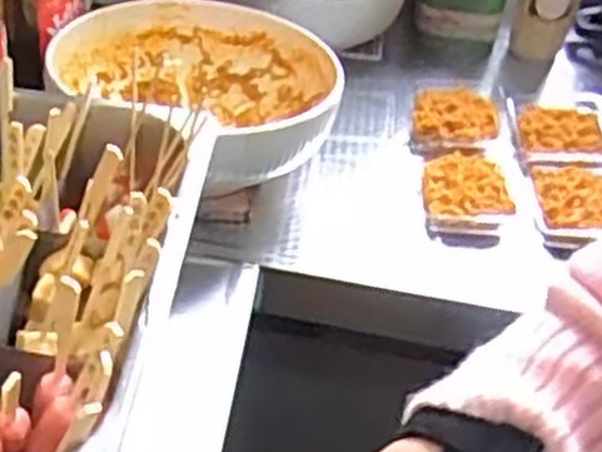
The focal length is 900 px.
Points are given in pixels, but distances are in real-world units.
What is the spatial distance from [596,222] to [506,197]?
0.07 metres

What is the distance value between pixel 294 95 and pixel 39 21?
24.2 centimetres

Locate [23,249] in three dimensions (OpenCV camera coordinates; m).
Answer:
(-0.146, 0.013, 0.463)

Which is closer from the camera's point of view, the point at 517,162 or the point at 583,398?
the point at 583,398

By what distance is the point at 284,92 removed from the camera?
83.9 centimetres

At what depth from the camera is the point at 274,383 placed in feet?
2.75

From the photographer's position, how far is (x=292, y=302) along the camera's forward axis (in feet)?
2.37

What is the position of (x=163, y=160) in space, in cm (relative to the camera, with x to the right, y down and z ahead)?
(-8.9, -4.2, 57.2)

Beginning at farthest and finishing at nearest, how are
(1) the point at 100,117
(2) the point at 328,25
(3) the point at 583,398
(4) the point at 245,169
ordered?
1. (2) the point at 328,25
2. (4) the point at 245,169
3. (1) the point at 100,117
4. (3) the point at 583,398

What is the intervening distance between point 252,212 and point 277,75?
15.9 cm

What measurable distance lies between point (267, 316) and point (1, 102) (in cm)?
28.1

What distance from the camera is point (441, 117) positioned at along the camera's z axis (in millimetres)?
875

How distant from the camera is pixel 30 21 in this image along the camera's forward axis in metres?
0.75

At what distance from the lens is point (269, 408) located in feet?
2.79

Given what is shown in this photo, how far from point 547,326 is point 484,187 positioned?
1.421 feet

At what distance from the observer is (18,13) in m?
0.74

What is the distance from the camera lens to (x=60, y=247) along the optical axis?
530mm

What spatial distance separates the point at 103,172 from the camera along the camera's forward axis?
48.4 centimetres

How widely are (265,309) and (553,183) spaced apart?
27.7cm

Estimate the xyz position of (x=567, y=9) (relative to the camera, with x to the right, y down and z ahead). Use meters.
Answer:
(0.284, -0.235, 1.010)

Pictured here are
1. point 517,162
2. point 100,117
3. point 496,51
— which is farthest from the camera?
point 496,51

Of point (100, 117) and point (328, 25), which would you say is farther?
point (328, 25)

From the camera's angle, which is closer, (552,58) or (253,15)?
(253,15)
